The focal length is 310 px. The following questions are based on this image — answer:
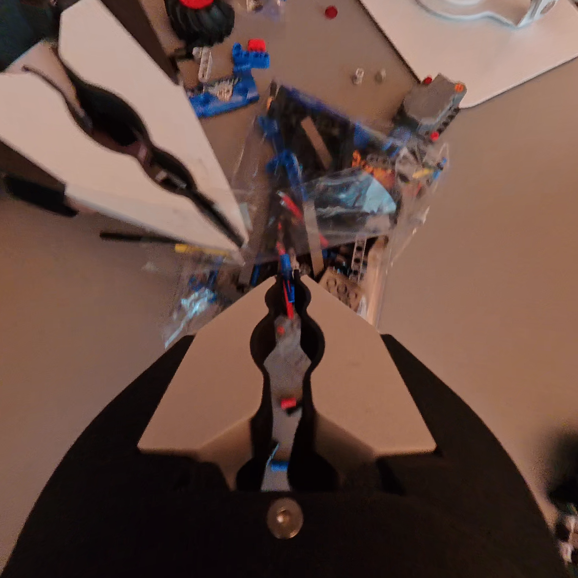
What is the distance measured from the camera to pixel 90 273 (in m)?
0.222

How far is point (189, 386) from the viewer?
7.6 centimetres

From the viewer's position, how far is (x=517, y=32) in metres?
0.282

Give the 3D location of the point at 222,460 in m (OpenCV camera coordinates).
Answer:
(-0.014, 0.037, 0.065)

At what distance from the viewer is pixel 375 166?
0.733ft

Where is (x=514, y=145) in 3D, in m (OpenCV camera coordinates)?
(0.184, -0.116, 0.256)

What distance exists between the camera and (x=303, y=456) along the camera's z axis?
7.54 inches

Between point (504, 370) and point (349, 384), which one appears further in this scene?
point (504, 370)

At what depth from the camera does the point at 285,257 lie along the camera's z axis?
0.504 ft

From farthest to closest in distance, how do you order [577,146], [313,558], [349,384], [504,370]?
[577,146] > [504,370] > [349,384] > [313,558]

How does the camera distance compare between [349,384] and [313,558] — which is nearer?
[313,558]

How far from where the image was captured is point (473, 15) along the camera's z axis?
281 mm

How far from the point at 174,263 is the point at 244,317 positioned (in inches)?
5.69

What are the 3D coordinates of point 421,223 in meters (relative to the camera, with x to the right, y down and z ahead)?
(0.100, -0.048, 0.235)

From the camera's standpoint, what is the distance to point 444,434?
65mm

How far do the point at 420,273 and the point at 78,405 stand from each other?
254mm

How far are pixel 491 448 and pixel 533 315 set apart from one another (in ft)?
0.678

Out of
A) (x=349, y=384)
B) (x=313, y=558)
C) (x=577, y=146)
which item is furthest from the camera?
(x=577, y=146)

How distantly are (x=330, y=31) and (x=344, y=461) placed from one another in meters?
0.344

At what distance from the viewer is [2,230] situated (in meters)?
0.229

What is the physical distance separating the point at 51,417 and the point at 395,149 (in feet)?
0.982

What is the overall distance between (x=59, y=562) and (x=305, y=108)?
0.852 ft
